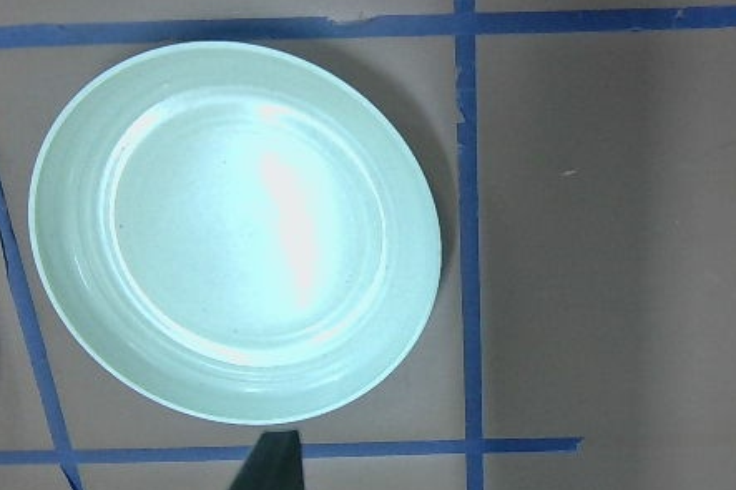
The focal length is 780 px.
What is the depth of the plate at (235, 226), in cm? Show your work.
Physical span ≈ 19.5 cm
Opposite edges: (30, 232), (437, 232)
Apparent span = 437 − 30 = 407 px
Distance = focal length × physical span / apparent span = 780 × 19.5 / 407 = 37.4 cm
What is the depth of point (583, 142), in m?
0.38
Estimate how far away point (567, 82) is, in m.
0.37
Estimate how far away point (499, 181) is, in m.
0.39
